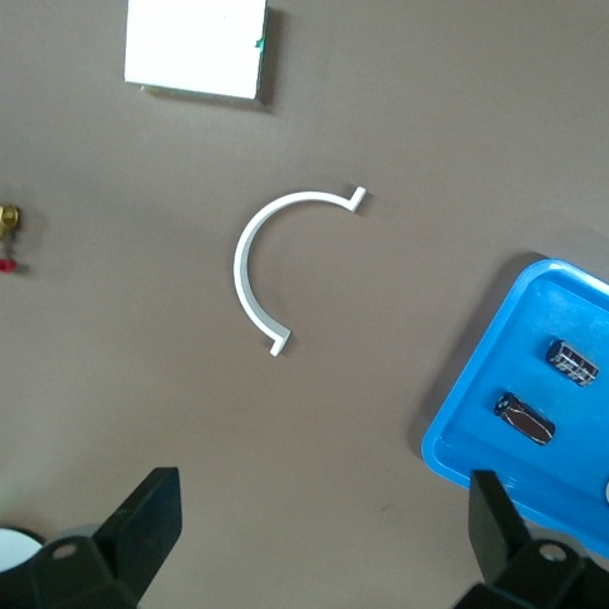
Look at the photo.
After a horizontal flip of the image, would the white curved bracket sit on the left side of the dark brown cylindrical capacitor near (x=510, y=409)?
no
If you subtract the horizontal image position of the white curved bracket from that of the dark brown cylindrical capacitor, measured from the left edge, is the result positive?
yes
